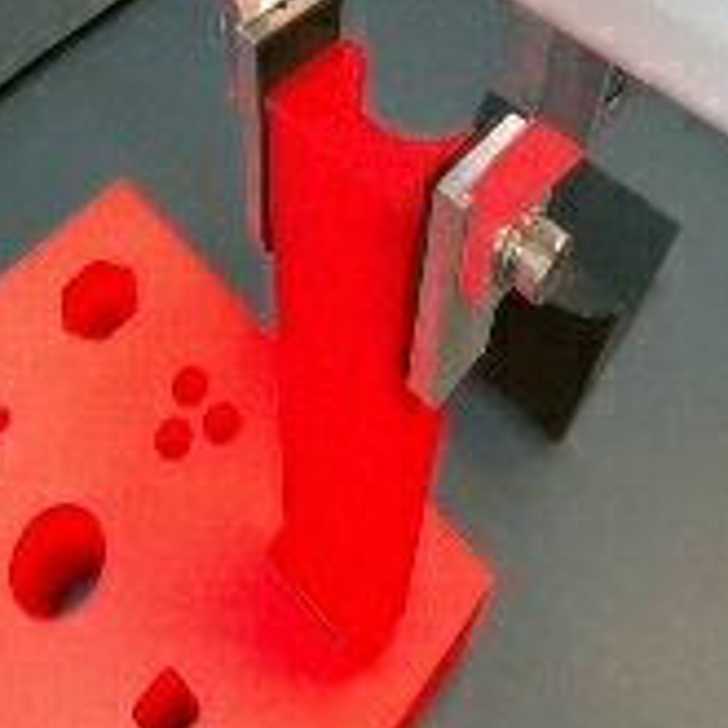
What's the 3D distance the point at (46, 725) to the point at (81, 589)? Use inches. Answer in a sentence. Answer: Measured in 3D, the distance from the point at (46, 725) to the point at (81, 589) is 2.7 in.
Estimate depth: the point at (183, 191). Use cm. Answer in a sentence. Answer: The camera sees the point at (183, 191) at a depth of 40.2 cm.
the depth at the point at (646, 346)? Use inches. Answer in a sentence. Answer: The camera is separated from the point at (646, 346) by 14.6 in.
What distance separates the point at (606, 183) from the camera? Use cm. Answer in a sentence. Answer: Seen from the camera, the point at (606, 183) lies at a depth of 38.2 cm.
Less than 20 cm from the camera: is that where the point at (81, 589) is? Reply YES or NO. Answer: NO.
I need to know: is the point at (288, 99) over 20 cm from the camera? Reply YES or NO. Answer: NO.
